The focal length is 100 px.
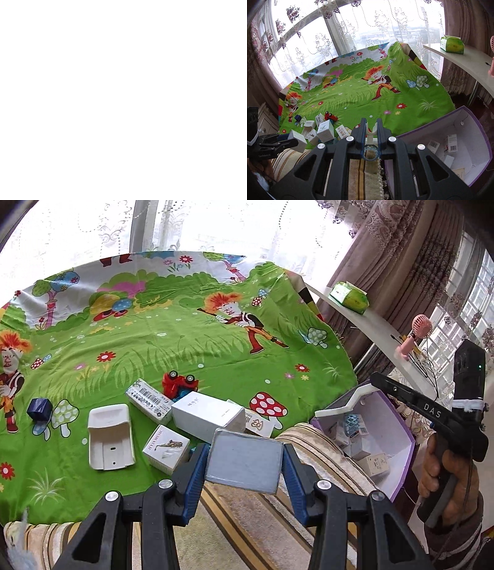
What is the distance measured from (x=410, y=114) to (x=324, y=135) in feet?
0.862

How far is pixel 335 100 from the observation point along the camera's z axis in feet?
1.452

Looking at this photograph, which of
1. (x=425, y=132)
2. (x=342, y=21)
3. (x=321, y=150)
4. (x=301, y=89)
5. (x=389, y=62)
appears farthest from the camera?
(x=301, y=89)

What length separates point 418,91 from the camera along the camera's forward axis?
0.311m

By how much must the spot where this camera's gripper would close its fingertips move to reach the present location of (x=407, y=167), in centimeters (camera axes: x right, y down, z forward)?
(2.1, 0.8, -8.7)

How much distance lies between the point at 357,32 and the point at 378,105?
1.878ft

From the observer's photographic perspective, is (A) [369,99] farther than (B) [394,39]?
No

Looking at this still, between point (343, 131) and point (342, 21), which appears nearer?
point (343, 131)

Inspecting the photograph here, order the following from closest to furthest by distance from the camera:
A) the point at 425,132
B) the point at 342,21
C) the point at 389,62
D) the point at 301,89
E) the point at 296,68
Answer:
the point at 425,132 < the point at 389,62 < the point at 342,21 < the point at 301,89 < the point at 296,68

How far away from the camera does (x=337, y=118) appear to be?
33.6cm

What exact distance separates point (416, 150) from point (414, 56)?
399 millimetres

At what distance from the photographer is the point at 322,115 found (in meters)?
0.365

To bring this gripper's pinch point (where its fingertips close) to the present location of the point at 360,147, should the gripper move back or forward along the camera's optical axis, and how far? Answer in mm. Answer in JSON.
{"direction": "back", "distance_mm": 59}

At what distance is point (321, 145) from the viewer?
6.2cm

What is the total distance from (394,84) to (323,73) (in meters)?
0.541

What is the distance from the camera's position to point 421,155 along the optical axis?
0.169 feet

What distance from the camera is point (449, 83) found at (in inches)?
30.38

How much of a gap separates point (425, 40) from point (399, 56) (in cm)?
39.4

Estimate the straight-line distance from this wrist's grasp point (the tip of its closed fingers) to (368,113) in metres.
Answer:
0.200

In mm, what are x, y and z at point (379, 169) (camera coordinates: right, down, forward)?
(16, 156, 155)

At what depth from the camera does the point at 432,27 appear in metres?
0.485

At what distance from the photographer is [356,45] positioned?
2.119 ft

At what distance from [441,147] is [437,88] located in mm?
210

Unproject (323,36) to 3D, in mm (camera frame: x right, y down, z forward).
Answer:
(-379, -459, 563)

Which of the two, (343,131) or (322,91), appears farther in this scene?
(322,91)

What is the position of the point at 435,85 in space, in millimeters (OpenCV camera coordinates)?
(234, -38, 295)

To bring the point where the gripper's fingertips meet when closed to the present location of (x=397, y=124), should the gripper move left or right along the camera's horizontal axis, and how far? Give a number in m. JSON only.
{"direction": "right", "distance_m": 0.072}
